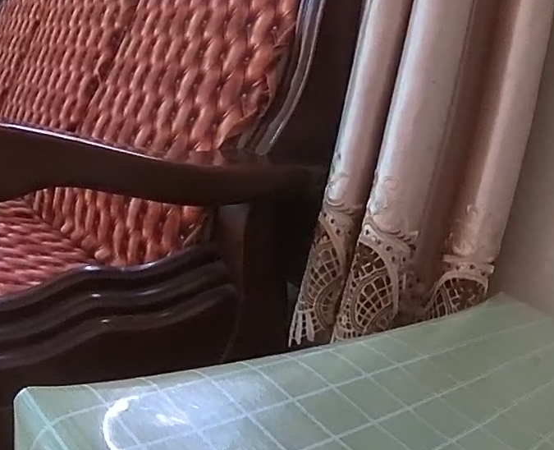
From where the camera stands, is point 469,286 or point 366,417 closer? point 366,417
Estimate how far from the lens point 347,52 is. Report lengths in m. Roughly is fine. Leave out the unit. 0.76
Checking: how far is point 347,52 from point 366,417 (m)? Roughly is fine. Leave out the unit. 0.54
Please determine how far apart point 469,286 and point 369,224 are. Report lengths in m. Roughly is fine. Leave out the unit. 0.14
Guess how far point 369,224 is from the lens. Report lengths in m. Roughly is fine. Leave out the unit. 0.66
